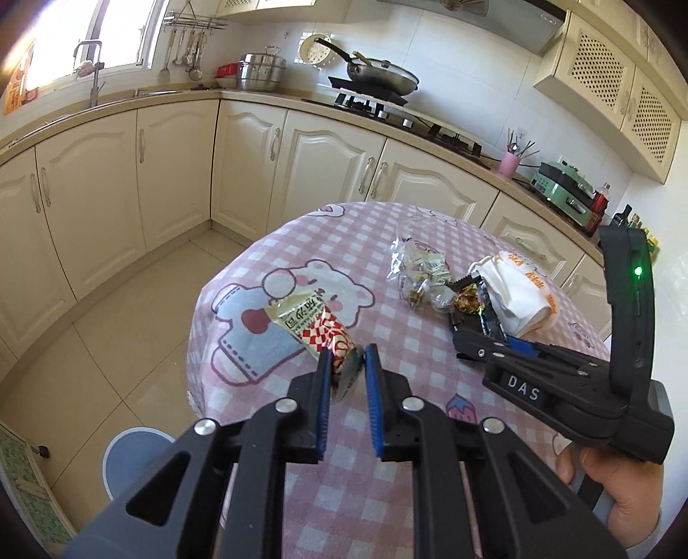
distance from camera to the surface at x=405, y=394: 9.0 centimeters.
distance from camera to the surface at x=511, y=341: 17.9 centimeters.
distance from camera to the surface at x=325, y=511: 9.2 centimeters.
